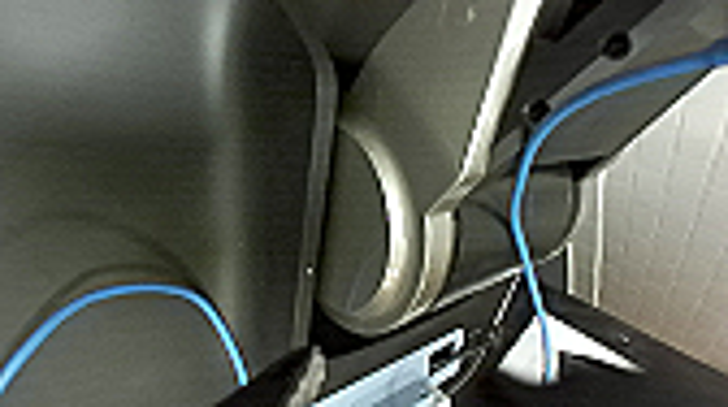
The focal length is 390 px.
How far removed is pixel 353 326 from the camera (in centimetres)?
21.5

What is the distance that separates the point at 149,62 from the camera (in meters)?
0.170

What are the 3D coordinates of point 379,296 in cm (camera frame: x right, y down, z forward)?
(1.0, 3.9, 18.7)

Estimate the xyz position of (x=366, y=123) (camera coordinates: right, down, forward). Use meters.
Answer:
(0.003, -0.044, 0.187)

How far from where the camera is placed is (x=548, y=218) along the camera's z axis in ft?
0.779

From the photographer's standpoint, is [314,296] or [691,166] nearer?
[314,296]

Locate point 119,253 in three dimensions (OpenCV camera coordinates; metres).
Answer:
(-0.112, 0.018, 0.182)

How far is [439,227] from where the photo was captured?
172 millimetres

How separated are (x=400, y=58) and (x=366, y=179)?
5.6cm

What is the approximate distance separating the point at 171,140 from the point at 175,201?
3.0cm

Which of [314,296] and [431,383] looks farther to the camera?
[431,383]

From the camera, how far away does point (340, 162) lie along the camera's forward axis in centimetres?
19.7

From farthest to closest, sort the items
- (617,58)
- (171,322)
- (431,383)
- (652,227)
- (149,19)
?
1. (652,227)
2. (431,383)
3. (171,322)
4. (149,19)
5. (617,58)

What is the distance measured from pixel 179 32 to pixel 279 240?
0.357ft

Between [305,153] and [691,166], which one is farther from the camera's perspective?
[691,166]

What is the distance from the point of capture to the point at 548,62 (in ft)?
0.465

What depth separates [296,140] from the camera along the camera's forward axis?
19.1 cm

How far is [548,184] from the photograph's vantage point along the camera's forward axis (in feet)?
0.742

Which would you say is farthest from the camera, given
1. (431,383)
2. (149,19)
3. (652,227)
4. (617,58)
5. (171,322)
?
(652,227)

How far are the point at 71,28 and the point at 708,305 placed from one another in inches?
68.13

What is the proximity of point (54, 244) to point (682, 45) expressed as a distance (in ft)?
0.847

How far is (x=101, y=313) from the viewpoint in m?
0.181

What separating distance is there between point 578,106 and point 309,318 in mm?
169
